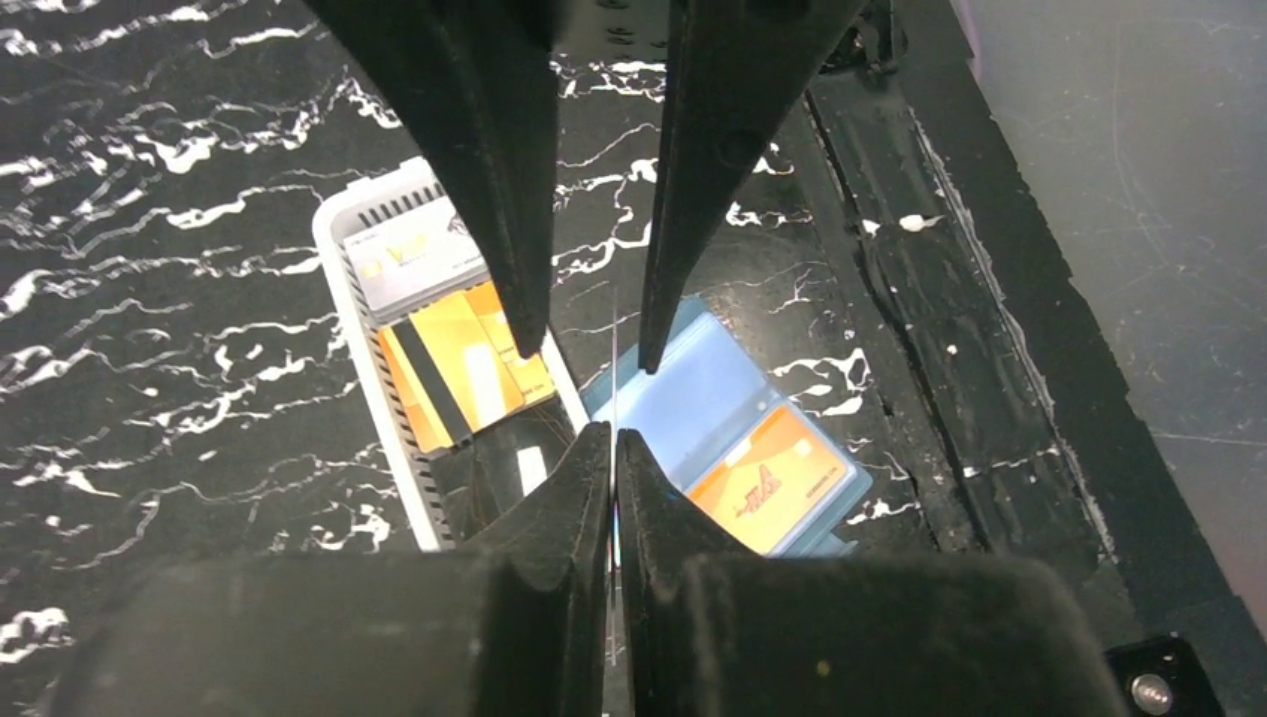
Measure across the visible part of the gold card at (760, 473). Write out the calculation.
Real size ≈ 5.5 cm
Edges: (735, 448), (804, 516)
Size in the image = sqrt((804 - 735)^2 + (516 - 448)^2) = 97 px
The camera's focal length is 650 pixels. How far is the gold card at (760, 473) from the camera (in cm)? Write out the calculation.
Depth = focal length * real size / size in the image = 650 * 5.5 / 97 = 36.9 cm
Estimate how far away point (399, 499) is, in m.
0.39
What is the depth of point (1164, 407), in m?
0.40
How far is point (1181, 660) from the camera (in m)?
0.35
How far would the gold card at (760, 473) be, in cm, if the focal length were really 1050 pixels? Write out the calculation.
Depth = focal length * real size / size in the image = 1050 * 5.5 / 97 = 59.5 cm
